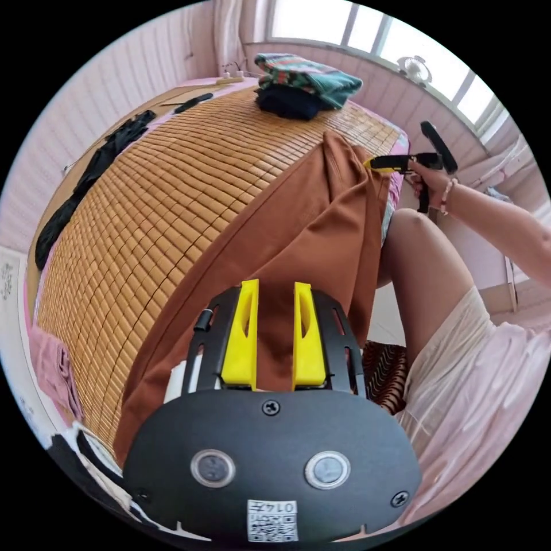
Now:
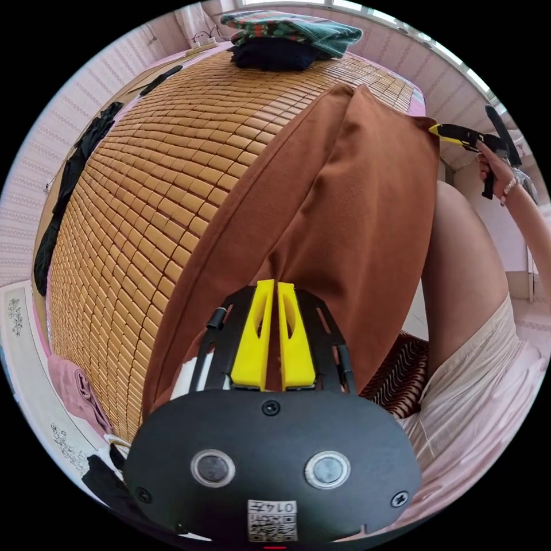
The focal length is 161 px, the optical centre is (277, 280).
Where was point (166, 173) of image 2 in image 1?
[197, 183]
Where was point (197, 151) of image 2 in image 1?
[224, 172]
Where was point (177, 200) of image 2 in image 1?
[205, 203]
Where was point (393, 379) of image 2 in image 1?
[376, 380]
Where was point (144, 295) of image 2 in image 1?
[162, 270]
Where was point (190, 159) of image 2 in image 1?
[218, 177]
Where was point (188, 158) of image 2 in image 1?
[217, 176]
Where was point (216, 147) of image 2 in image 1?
[239, 172]
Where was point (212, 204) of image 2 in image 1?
[233, 210]
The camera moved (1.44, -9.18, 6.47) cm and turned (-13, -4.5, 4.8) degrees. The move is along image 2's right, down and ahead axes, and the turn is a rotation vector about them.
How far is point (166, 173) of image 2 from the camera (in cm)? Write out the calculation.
Match in image 1: (197, 183)
Lens distortion: too large to triangulate
Estimated depth ≈ 22.8 cm
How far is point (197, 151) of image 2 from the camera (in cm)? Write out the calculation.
Match in image 1: (224, 172)
Lens distortion: too large to triangulate
Estimated depth ≈ 22.3 cm
